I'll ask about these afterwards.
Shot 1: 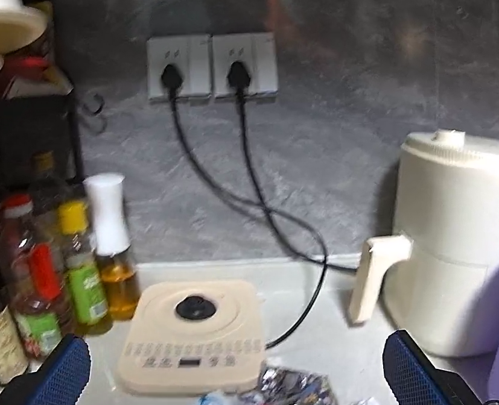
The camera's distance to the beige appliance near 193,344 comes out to 0.416 metres.
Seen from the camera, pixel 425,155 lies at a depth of 0.392 metres.
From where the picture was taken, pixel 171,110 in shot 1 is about 0.499 metres away.
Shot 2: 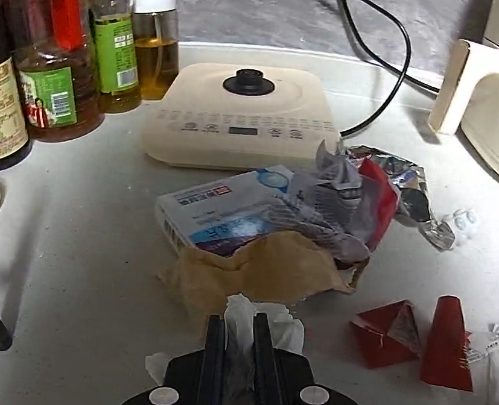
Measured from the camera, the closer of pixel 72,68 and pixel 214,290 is pixel 214,290.
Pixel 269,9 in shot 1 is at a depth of 0.476 metres.
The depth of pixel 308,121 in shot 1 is 0.527 metres.
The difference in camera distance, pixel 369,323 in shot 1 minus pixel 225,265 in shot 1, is -0.086 metres.
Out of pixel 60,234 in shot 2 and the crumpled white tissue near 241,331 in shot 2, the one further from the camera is pixel 60,234 in shot 2.
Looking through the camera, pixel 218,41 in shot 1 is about 0.478 metres away.
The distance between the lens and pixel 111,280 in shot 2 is 0.213 metres.
